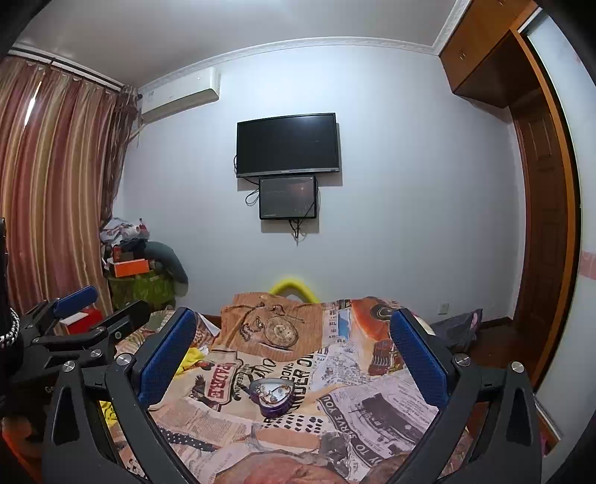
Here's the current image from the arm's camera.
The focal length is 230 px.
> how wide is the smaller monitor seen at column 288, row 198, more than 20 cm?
yep
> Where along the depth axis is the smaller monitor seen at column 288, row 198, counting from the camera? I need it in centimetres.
~154.4 cm
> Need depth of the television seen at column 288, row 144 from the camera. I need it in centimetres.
~150.2 cm
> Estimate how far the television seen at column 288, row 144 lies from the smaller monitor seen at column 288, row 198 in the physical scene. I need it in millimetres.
~389 mm
